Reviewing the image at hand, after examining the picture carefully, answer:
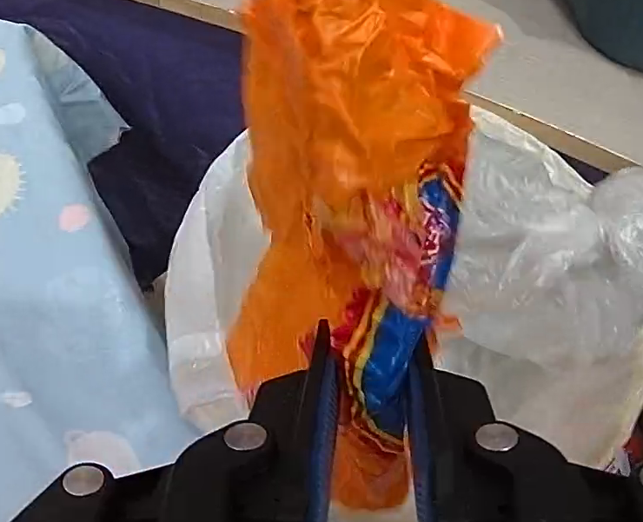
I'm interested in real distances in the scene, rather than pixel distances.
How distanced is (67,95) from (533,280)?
0.48m

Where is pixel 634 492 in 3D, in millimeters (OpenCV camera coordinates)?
(43, 35, 62)

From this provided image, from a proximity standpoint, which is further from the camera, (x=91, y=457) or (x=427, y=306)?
(x=91, y=457)

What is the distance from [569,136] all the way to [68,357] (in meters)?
0.32

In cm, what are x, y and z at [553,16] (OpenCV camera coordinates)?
(19.3, -20.1, 38.1)

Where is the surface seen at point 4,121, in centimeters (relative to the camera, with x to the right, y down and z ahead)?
(-23.0, -9.2, 32.7)

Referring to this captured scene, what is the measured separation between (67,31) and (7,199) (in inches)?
15.16

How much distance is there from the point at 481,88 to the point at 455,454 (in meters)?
0.29

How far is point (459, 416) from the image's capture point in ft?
0.28

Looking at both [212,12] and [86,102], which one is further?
[86,102]

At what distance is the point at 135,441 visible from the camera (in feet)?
0.76

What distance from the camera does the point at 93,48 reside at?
1.875 ft

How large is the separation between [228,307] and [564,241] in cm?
13.2

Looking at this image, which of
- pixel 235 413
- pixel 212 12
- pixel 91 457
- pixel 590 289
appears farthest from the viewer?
pixel 212 12

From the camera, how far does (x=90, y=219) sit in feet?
0.97

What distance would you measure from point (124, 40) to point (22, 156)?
0.954ft

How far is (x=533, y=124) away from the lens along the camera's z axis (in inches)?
12.09

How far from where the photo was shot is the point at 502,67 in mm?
332

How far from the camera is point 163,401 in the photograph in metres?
0.24

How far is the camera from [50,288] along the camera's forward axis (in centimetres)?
26.8

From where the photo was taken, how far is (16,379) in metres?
0.24

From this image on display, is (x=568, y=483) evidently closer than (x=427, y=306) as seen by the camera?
Yes

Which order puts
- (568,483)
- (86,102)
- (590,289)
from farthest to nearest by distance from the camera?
(86,102) > (590,289) > (568,483)
